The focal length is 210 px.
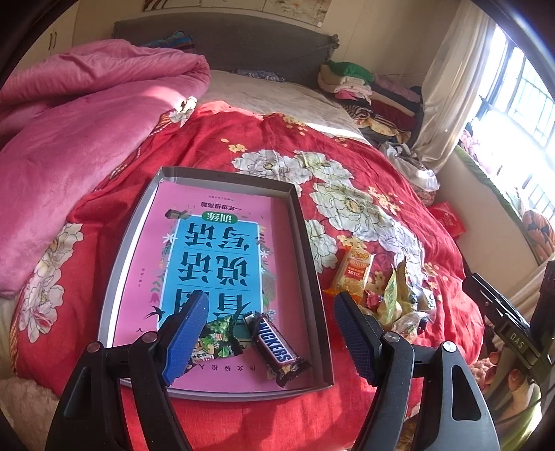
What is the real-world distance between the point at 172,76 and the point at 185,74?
0.292 feet

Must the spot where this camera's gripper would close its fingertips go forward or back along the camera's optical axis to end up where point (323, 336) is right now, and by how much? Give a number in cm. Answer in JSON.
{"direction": "forward", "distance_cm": 7.3}

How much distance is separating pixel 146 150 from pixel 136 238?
0.697 ft

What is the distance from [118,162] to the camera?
30.3 centimetres

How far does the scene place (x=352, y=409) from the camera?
6.73 inches

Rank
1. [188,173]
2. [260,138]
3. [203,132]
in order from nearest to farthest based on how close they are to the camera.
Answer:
1. [188,173]
2. [203,132]
3. [260,138]

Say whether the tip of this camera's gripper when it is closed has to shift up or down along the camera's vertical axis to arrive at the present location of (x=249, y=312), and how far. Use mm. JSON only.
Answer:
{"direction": "down", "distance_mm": 42}

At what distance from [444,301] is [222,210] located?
16.99 inches

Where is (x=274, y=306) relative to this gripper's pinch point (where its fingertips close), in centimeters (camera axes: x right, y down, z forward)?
(0.2, 4.4, 10.8)

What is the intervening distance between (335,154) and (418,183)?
1.002 meters

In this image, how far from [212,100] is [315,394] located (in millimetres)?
919

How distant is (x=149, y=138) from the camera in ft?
1.191

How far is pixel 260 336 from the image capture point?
0.637 feet

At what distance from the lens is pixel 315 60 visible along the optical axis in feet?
4.696

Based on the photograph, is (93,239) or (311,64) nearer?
(93,239)

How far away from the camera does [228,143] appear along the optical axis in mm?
434

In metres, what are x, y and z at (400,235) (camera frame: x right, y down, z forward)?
(0.248, -0.005, 0.367)

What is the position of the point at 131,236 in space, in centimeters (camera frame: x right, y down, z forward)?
(-17.3, -0.2, 22.1)

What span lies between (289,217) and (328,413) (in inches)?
10.85

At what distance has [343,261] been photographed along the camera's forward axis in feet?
0.940

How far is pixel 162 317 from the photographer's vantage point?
0.193 meters

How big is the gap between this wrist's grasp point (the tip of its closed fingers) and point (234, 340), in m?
0.088

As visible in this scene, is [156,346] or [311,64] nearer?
[156,346]

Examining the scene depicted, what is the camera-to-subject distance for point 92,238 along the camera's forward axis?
22.7cm

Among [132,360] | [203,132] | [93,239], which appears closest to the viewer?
[132,360]

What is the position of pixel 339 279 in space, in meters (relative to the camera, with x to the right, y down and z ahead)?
(0.083, 0.052, 0.257)
